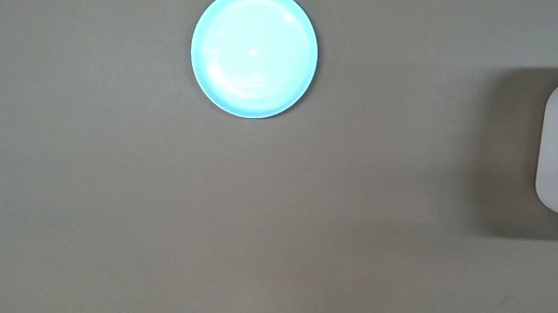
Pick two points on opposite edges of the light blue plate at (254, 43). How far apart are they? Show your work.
True span ≈ 18.4 cm
Edge pixels: (191, 52), (317, 52)
Span in the image = 317 - 191 = 126 px
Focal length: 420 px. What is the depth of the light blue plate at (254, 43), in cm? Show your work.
Depth = focal length · true span / span in the image = 420 · 18.4 / 126 = 61.3 cm
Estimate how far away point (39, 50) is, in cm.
63.8
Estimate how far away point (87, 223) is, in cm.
68.2
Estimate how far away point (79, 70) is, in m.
0.639
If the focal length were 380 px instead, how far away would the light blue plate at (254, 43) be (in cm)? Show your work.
Depth = focal length · true span / span in the image = 380 · 18.4 / 126 = 55.5 cm
